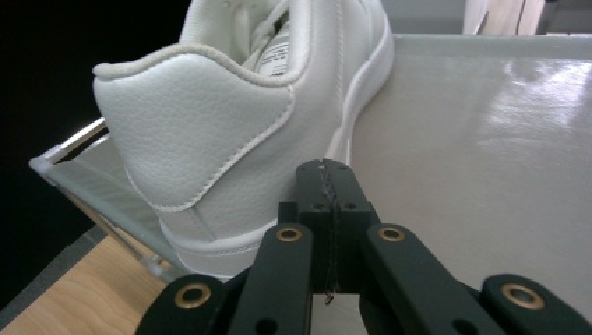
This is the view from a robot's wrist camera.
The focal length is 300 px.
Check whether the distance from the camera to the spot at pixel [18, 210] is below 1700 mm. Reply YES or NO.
YES

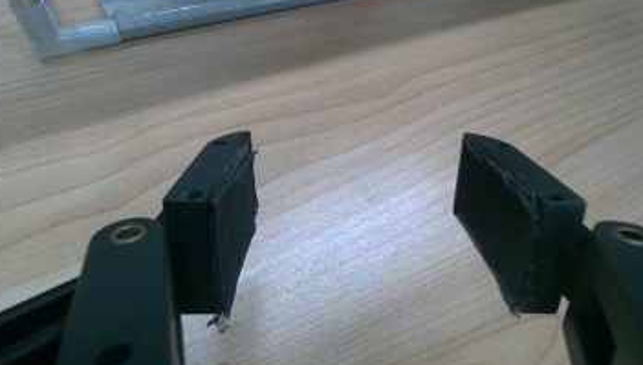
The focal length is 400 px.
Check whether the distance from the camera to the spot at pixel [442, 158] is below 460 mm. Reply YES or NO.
YES

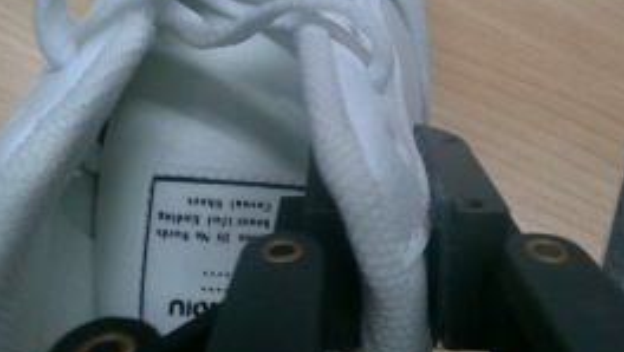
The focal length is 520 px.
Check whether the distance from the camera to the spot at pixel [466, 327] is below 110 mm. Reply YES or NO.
YES

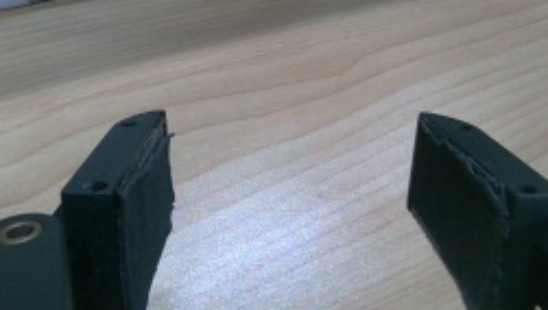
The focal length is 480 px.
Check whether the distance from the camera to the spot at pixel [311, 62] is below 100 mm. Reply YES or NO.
NO

